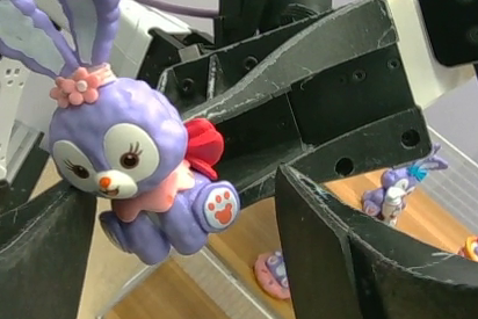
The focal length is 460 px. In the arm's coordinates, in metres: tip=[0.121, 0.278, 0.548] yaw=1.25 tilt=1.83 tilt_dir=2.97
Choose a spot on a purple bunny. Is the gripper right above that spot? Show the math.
Purple bunny: at (123, 147)
Spot straight below the gripper: below the picture
Gap right in the picture ≈ -0.029 m
Gap up in the picture ≈ -0.031 m (measured parallel to the ground, though from here the point appears above the landing spot)
Picture right, in the arm's axes = (cos(yaw), sin(yaw)) = (cos(1.25), sin(1.25)) = (0.315, 0.949)
Picture up, in the arm's axes = (-sin(yaw), cos(yaw)) = (-0.949, 0.315)
Move = gap right · picture right + gap up · picture up = -0.029 · (0.315, 0.949) + (-0.031) · (-0.949, 0.315) = (0.020, -0.037) m
New position = tip + move = (0.121, 0.278) + (0.020, -0.037) = (0.141, 0.241) m
Distance to move = √(0.020² + (-0.037)²) = 0.042 m
Lined up (within 0.02 m)? 0.042 ≥ 0.02, so no
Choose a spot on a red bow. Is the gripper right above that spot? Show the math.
Red bow: at (205, 147)
Spot straight below the gripper: below the picture
Gap right in the picture ≈ -0.005 m
Gap up in the picture ≈ -0.011 m (measured parallel to the ground, though from here the point appears above the landing spot)
Picture right, in the arm's axes = (cos(yaw), sin(yaw)) = (cos(1.25), sin(1.25)) = (0.315, 0.949)
Picture up, in the arm's axes = (-sin(yaw), cos(yaw)) = (-0.949, 0.315)
Move = gap right · picture right + gap up · picture up = -0.005 · (0.315, 0.949) + (-0.011) · (-0.949, 0.315) = (0.009, -0.008) m
New position = tip + move = (0.121, 0.278) + (0.009, -0.008) = (0.130, 0.270) m
Distance to move = √(0.009² + (-0.008)²) = 0.012 m
Lined up (within 0.02 m)? 0.012 < 0.02, so yes
